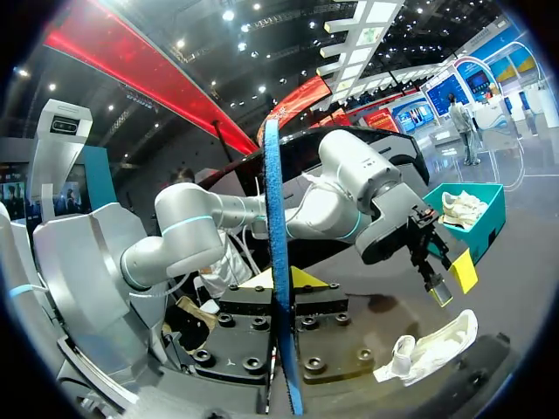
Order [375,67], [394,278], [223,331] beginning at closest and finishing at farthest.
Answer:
[223,331]
[394,278]
[375,67]

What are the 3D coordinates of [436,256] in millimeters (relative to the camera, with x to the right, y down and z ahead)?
(534, 193, 461)

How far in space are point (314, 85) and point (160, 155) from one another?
6.649 metres

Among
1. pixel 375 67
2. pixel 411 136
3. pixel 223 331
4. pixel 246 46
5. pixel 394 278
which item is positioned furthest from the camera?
pixel 375 67

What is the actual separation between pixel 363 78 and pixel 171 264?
8.759 metres

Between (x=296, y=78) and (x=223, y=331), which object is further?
(x=296, y=78)

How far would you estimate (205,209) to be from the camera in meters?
0.367

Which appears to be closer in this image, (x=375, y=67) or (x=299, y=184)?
(x=299, y=184)

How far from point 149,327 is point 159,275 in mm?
202

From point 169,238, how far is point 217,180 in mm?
2616

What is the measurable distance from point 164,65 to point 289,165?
4577 millimetres

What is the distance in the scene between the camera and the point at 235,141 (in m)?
6.703

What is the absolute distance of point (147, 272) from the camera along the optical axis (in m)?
0.312

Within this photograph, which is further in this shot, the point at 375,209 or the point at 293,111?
the point at 293,111

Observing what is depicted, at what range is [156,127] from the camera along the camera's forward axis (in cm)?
513.6

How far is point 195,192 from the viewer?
0.360 metres

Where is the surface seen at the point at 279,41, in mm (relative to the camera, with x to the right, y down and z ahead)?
(-112, -5061, 4250)

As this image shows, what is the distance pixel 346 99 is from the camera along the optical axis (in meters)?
6.613

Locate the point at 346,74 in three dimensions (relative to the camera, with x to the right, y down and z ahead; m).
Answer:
(2.561, -5.160, 5.960)

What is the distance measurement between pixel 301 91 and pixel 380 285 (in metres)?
7.104

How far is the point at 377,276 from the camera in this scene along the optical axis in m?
0.588

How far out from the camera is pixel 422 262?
0.662 feet

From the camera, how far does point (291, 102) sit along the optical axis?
20.331 ft
